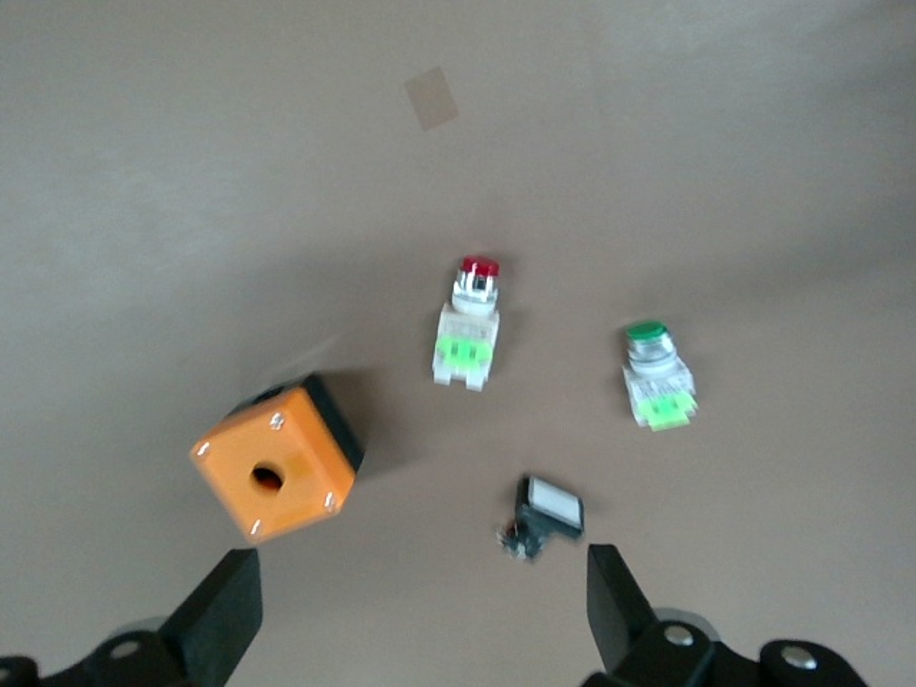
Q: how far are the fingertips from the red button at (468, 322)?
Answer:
0.199 m
